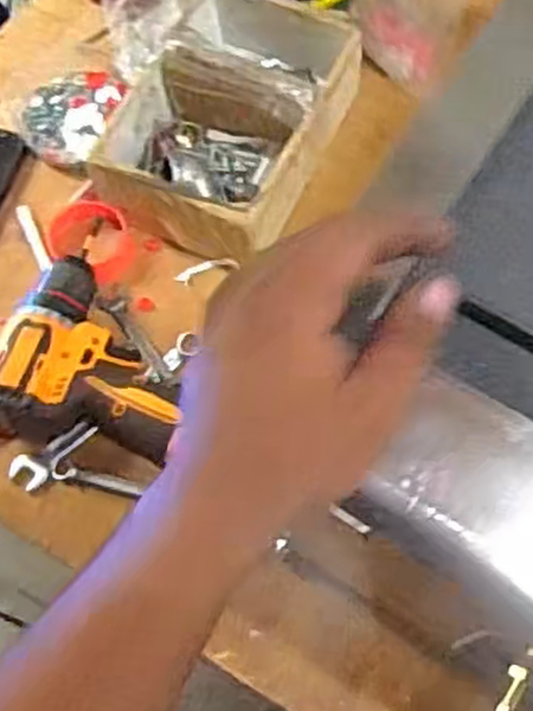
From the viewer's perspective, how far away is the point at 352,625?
59.8 centimetres

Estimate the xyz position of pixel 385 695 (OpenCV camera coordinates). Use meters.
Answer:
(0.086, 0.240, 0.579)

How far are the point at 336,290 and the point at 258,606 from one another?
0.384 metres

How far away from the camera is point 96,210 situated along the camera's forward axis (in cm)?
73.9

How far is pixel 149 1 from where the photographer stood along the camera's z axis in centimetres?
78.5

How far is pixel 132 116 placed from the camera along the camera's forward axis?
0.726 metres

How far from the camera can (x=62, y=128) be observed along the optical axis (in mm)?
774

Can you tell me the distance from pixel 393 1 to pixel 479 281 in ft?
1.583

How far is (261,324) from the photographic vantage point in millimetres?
284

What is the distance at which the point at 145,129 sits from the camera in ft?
2.420

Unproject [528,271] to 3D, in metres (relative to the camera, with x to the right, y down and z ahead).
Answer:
(0.118, -0.037, 0.365)

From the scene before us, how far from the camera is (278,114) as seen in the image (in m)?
0.682

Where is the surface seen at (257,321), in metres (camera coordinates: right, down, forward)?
(-0.002, -0.011, 0.284)

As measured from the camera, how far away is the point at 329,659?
23.35 inches
